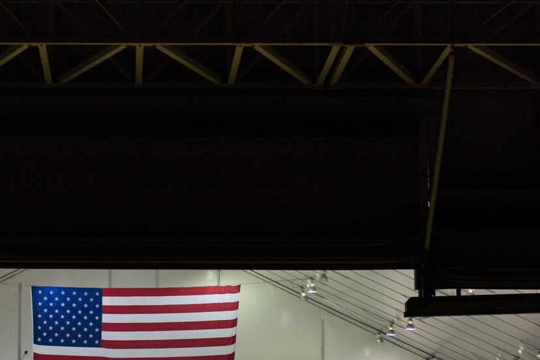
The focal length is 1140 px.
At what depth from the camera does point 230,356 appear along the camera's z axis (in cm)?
3647

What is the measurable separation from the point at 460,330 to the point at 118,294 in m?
23.0

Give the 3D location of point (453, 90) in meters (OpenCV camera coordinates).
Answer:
(2.80, -1.38, 18.05)

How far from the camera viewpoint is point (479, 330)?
53.8 m

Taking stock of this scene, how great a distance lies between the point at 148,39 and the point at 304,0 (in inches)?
92.5

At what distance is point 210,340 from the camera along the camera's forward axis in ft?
120

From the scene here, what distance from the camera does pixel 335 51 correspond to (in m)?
16.1

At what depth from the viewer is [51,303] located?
36.9 m

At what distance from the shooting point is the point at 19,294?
2504 inches

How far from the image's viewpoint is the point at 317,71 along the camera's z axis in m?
18.2

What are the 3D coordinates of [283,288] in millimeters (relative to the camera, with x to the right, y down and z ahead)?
(749, 6144, 65245)

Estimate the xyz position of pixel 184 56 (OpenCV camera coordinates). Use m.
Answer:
(-1.24, -1.80, 16.53)

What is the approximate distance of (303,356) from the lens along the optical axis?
215 ft

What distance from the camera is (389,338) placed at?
64277 millimetres
